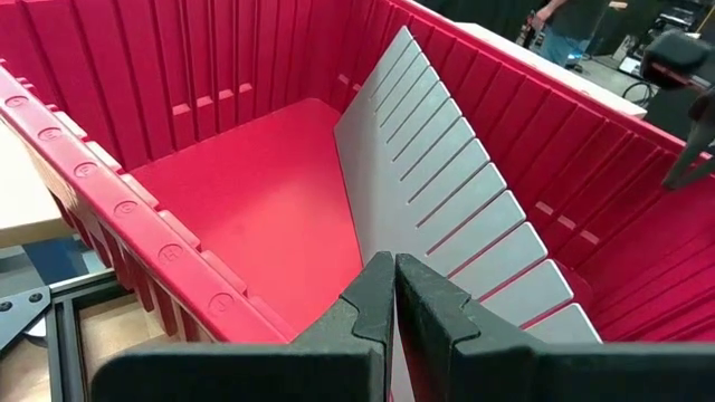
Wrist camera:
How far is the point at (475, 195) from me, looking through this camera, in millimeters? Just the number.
237
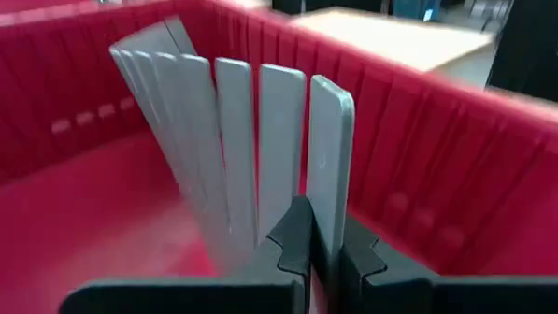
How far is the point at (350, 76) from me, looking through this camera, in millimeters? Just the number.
305
